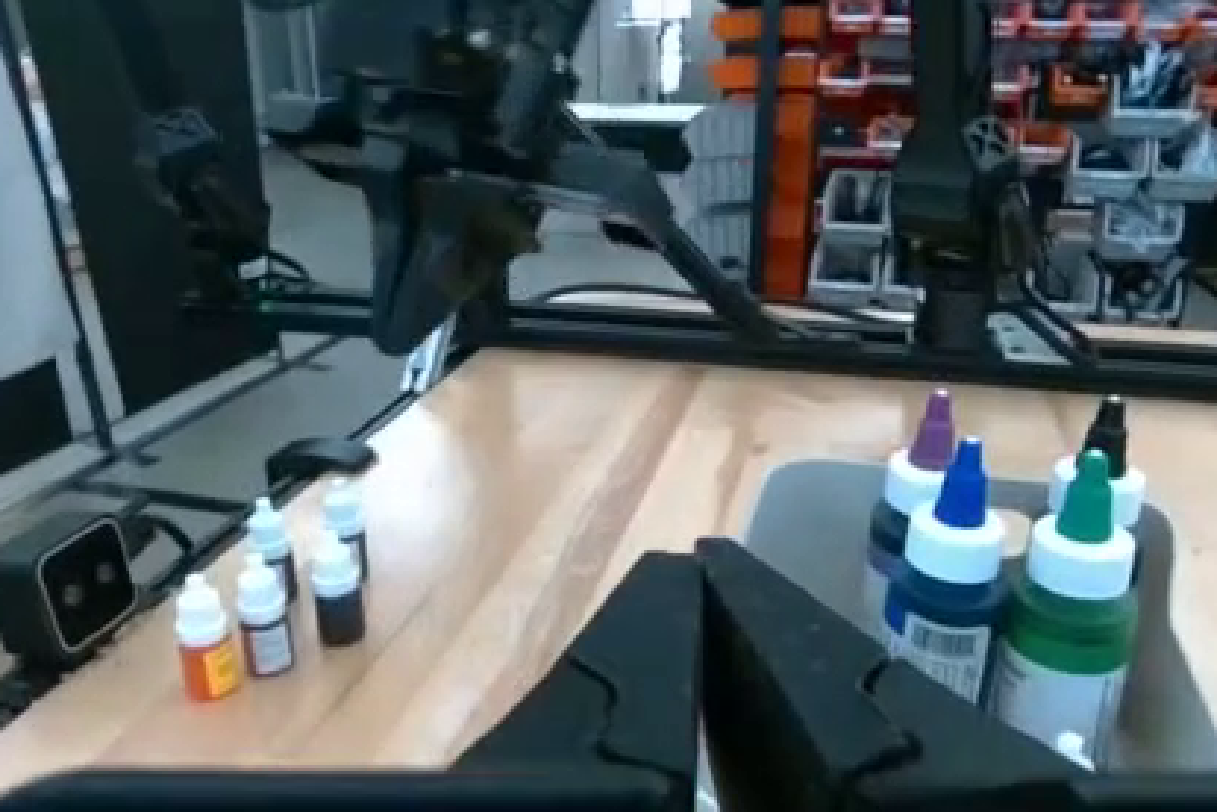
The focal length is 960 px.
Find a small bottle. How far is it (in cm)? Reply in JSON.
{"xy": [207, 654], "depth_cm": 35.3}
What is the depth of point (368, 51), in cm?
34.2
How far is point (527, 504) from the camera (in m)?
0.511
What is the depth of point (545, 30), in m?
0.382
